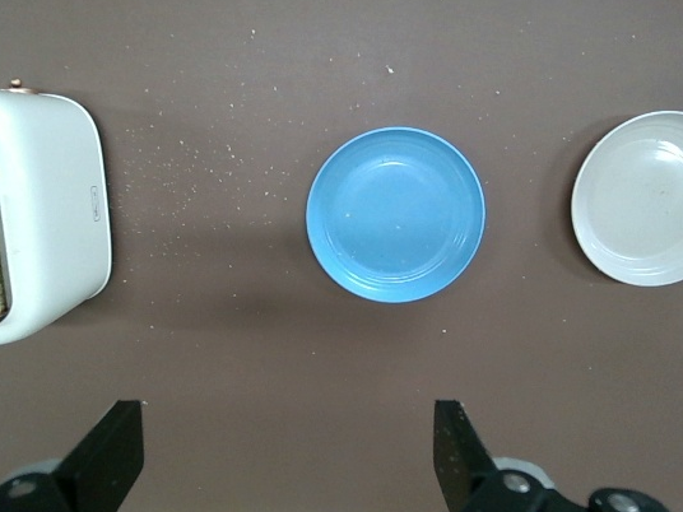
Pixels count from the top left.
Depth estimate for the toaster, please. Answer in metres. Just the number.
0.411

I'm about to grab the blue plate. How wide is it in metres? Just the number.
0.198

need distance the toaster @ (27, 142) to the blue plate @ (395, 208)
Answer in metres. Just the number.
0.368

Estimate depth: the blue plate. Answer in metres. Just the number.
0.563

